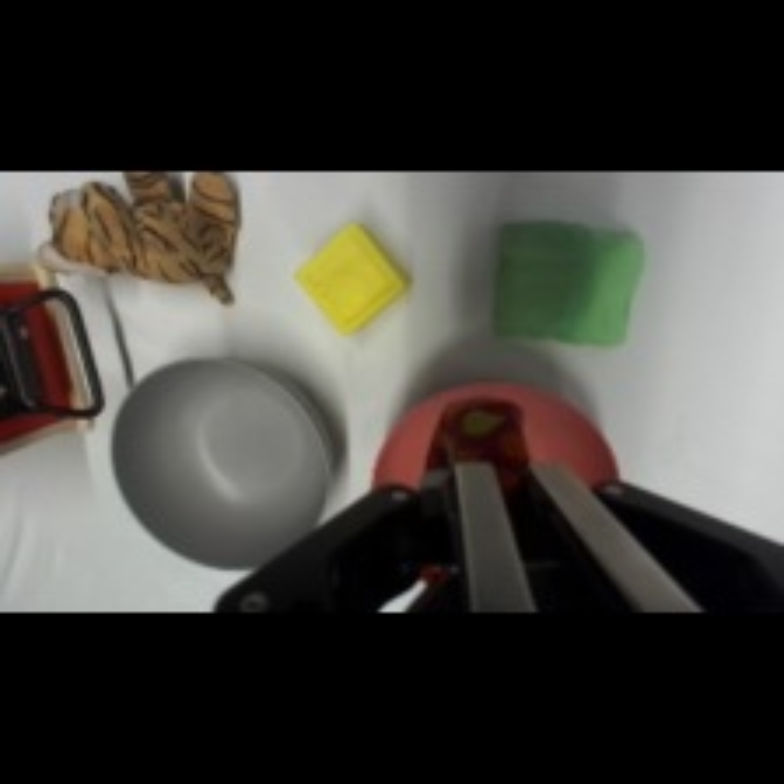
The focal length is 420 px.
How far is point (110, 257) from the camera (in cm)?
30.7
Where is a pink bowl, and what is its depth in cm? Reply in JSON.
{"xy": [558, 432], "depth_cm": 31.6}
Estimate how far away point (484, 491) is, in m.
0.104
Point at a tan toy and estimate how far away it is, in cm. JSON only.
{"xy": [162, 239], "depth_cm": 26.3}
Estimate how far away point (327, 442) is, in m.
0.321
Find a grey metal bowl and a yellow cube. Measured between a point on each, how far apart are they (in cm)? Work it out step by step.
Grey metal bowl: pixel (225, 467), depth ≈ 38.3 cm
Yellow cube: pixel (351, 278), depth ≈ 28.3 cm
Offset across the image ≈ 18.9 cm
Depth offset = 38.3 − 28.3 = 10.0 cm
Distance = √(offset across the image² + depth offset²) = √(18.9² + 10.0²) = 21.4 cm
